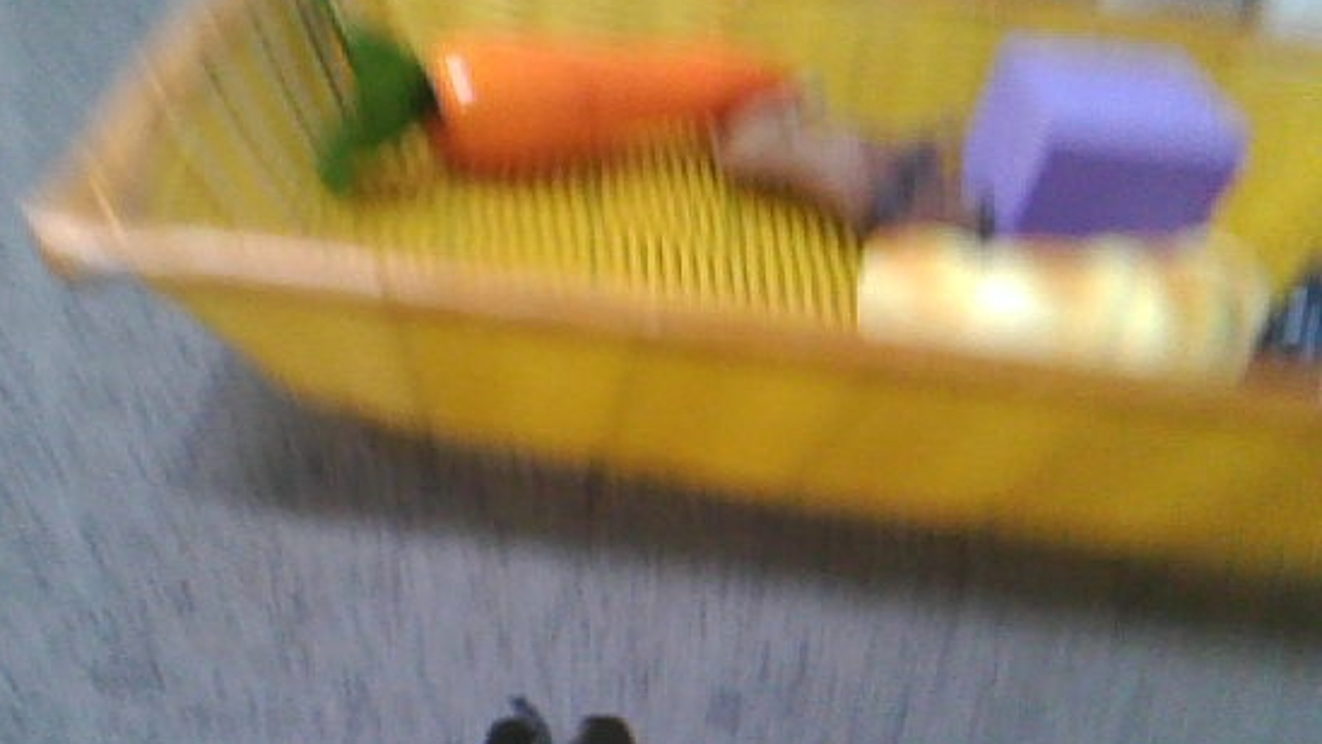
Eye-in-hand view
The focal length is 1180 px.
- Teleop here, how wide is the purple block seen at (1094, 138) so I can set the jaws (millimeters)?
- The purple block seen at (1094, 138): about 80 mm.
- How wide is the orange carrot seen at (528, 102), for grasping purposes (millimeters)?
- About 35 mm.
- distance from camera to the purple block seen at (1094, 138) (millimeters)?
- Roughly 334 mm.
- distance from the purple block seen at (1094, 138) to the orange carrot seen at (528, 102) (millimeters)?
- Somewhere around 164 mm.
